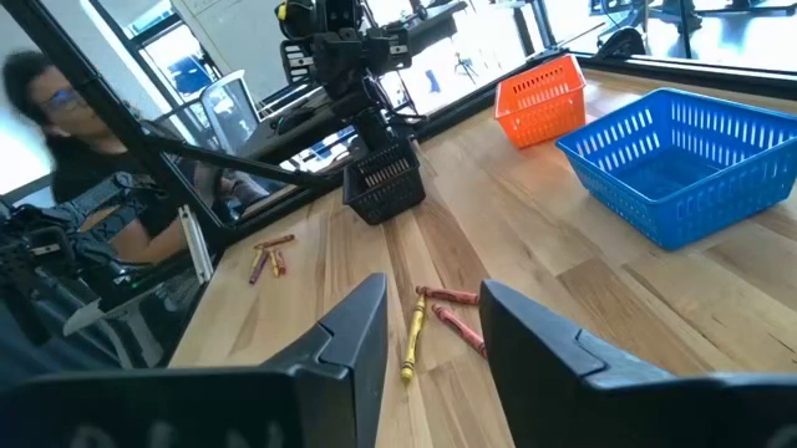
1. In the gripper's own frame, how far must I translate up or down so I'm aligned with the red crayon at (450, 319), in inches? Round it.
The gripper should go 5 inches down.
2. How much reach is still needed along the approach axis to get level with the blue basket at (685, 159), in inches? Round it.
About 10 inches.
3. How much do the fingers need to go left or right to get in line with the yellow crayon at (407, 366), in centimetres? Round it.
1 centimetre left, approximately.
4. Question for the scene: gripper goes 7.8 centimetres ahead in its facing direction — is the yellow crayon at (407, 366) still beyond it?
Yes
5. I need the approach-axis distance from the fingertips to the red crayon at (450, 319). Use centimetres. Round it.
19 centimetres or so.
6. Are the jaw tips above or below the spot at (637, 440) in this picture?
In the picture, the jaw tips are above the spot at (637, 440).
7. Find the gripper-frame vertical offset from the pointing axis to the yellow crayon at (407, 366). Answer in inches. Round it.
Move the gripper 6 inches down.
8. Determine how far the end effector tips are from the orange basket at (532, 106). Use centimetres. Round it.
About 44 centimetres straight-line.
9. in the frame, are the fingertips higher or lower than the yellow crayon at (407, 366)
In the frame, the fingertips appear higher than the yellow crayon at (407, 366).
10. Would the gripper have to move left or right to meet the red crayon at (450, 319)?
Hmm, right.
